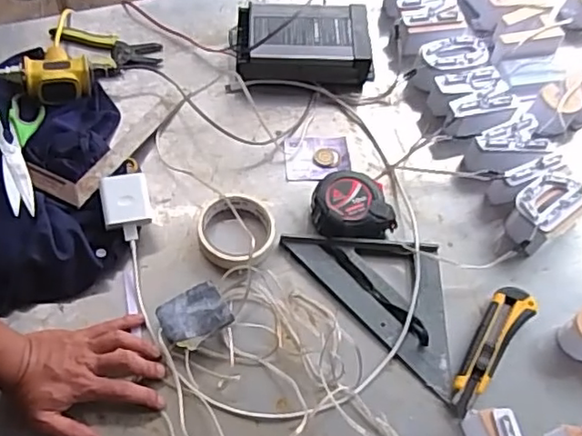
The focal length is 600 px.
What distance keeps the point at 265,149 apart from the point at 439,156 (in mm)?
248

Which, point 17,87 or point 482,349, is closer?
point 482,349

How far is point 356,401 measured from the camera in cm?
62.9

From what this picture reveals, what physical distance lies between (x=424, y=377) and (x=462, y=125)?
0.32 m

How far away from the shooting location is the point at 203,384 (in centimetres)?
61.2

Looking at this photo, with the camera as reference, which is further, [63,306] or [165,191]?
[165,191]

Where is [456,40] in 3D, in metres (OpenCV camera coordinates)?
(0.216, -0.240, 0.863)

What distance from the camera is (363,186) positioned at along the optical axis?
72.8 cm

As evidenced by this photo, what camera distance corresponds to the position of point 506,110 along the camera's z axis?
2.682 ft

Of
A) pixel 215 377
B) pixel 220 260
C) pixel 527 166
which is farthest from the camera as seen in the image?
pixel 527 166

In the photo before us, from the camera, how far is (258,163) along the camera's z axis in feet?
2.58

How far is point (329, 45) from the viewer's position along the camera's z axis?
834 mm

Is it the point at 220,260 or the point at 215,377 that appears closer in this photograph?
the point at 215,377

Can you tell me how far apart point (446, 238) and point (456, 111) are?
0.543ft

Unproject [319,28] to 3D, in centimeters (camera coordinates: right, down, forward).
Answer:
(3.5, -26.2, 85.1)

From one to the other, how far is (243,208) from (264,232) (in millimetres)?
39

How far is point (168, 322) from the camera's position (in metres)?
0.62

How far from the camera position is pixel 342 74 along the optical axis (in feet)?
2.78

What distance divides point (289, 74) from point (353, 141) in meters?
0.13

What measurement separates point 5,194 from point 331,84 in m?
0.46

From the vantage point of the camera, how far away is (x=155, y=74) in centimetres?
82.0

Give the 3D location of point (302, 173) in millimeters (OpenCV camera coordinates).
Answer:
(11, -56, 779)

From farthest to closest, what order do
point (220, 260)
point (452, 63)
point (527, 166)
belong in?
1. point (452, 63)
2. point (527, 166)
3. point (220, 260)
